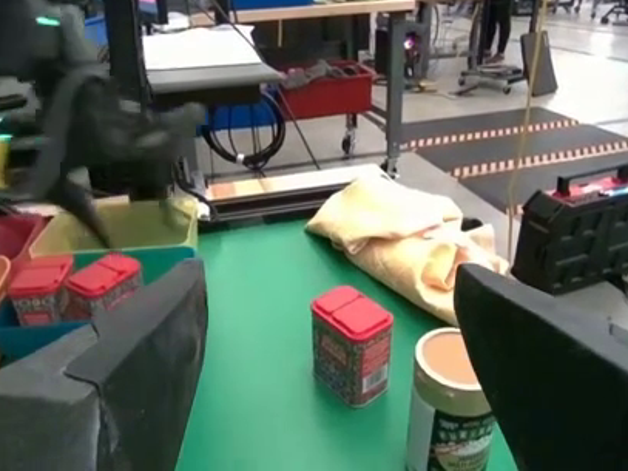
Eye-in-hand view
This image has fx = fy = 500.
Q: Is the red packet too wide relative to a 16 centimetres gripper opening? Answer yes or no.
A: no
Q: In image coordinates, is the red packet located right or left of the tan-lid jar?
A: left
